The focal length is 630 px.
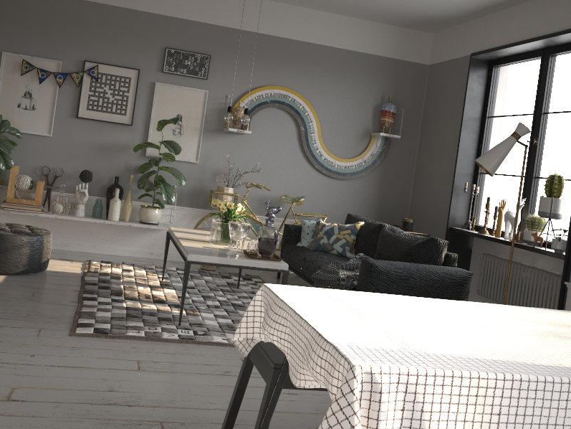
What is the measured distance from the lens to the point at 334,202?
291 inches

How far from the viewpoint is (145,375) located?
3.36 meters

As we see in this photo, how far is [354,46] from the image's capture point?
726cm

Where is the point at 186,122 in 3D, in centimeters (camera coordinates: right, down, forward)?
(-108, -100, 682)

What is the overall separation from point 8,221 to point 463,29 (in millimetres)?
5245

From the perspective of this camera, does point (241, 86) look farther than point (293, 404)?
Yes

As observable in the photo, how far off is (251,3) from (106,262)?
3.21 m

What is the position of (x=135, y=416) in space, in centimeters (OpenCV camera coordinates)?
(-66, 88, 284)

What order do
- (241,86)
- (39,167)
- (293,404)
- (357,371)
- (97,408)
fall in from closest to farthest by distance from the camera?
(357,371) < (97,408) < (293,404) < (39,167) < (241,86)

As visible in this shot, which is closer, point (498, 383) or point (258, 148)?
point (498, 383)

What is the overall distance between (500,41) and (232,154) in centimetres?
300

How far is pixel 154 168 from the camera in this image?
680 cm

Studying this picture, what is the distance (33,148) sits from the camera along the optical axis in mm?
6445

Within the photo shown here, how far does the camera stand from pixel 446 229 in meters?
6.74

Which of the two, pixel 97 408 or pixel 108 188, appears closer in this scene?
pixel 97 408

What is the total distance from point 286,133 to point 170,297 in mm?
2752

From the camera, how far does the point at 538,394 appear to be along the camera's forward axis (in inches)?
58.6

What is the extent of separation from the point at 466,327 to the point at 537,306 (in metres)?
4.21

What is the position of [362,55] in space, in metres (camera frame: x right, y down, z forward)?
(0.90, -1.85, 7.30)

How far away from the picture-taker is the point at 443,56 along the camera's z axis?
7223 mm

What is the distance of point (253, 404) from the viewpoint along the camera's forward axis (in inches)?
125

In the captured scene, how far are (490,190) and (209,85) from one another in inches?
127

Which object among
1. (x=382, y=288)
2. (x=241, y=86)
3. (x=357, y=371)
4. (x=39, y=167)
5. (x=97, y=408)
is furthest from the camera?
(x=241, y=86)
